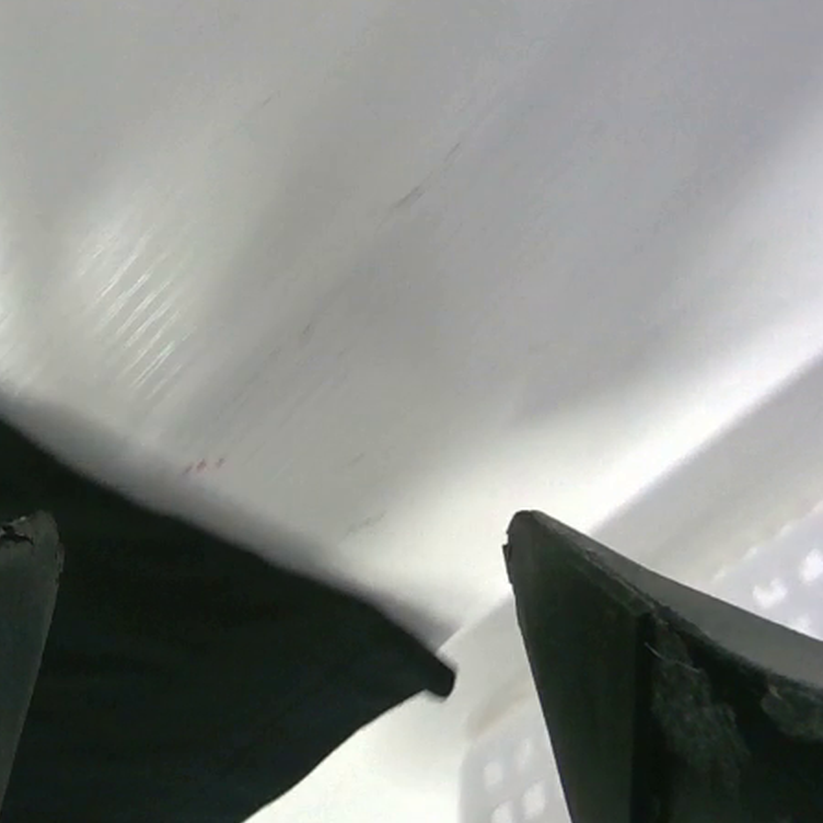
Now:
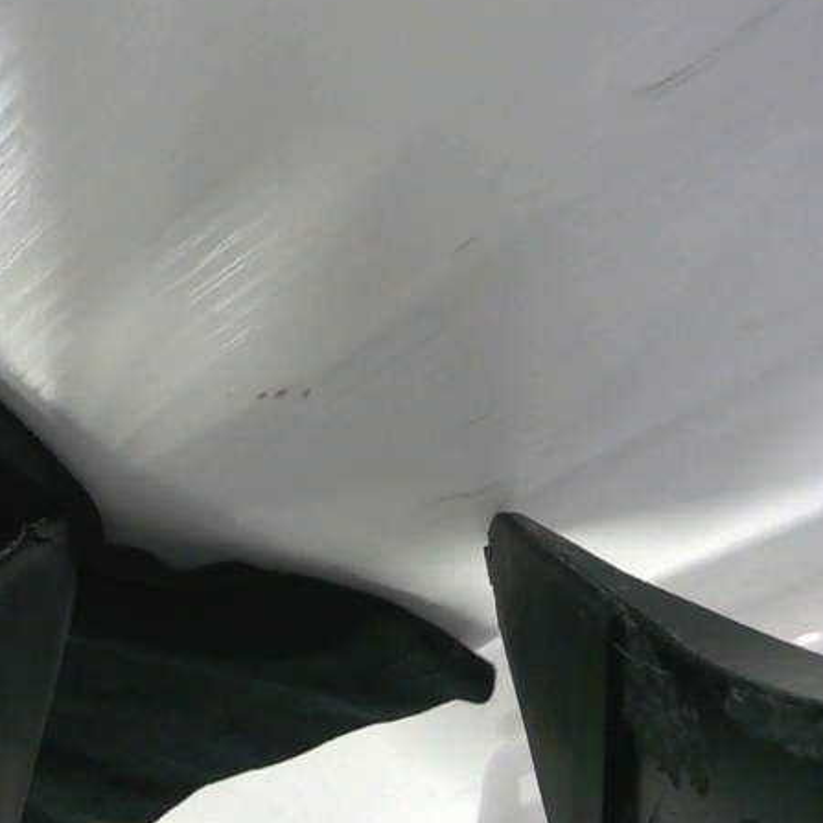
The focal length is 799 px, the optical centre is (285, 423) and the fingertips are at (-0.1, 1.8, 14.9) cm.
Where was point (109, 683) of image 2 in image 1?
[119, 737]
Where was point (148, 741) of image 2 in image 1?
[166, 797]
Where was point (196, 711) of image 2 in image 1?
[201, 751]
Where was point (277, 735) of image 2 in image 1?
[281, 763]
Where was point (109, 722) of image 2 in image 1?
[127, 777]
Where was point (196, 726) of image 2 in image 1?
[204, 770]
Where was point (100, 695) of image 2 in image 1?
[114, 756]
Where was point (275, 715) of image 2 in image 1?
[272, 741]
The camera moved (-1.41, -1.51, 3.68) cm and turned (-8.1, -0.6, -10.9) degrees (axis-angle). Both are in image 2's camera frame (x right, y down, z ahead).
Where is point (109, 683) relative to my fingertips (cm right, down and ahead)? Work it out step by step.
Match in image 1: (119, 737)
Lens distortion: small
Without the rotation = (119, 737) rotated by (8.1, 0.6, 10.9) degrees = (91, 579)
Shift in y = 579 − 683 = -104 px
Pixels from centre = 579 − 423 = 156 px
Depth = (focal length × move down − pixels from centre × move ahead) ÷ shift = (799 × (-1.51) − 156 × 3.68) ÷ (-104) = (-1206.49 − 574.08) ÷ (-104) = -1780.57 ÷ (-104) = 17.1 cm
Right of the camera = (x − centre x) × depth ÷ focal length = (109 − 285) × 17.1 ÷ 799 = -3.8 cm
Down from the camera = (y − centre y) × depth ÷ focal length = (683 − 423) × 17.1 ÷ 799 = 5.6 cm
From the fingertips = (right, down, depth) − fingertips = (-3.8, 5.6, 17.1) − (-0.1, 1.8, 14.9) = (-3.7, 3.8, 2.2) cm
Would the fingertips close on that exact spot? no
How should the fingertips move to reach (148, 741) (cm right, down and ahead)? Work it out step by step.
Match in image 1: (166, 797)
Lens distortion: small
Without the rotation = (166, 797) rotated by (8.1, 0.6, 10.9) degrees = (126, 641)
Shift in y = 641 − 741 = -100 px
Pixels from centre = 641 − 423 = 218 px
Depth = (focal length × move down − pixels from centre × move ahead) ÷ shift = (799 × (-1.51) − 218 × 3.68) ÷ (-100) = (-1206.49 − 802.24) ÷ (-100) = -2008.73 ÷ (-100) = 20.1 cm
Right of the camera = (x − centre x) × depth ÷ focal length = (148 − 285) × 20.1 ÷ 799 = -3.4 cm
Down from the camera = (y − centre y) × depth ÷ focal length = (741 − 423) × 20.1 ÷ 799 = 8.0 cm
From the fingertips = (right, down, depth) − fingertips = (-3.4, 8.0, 20.1) − (-0.1, 1.8, 14.9) = (-3.3, 6.2, 5.2) cm
Would the fingertips close on that exact spot? no
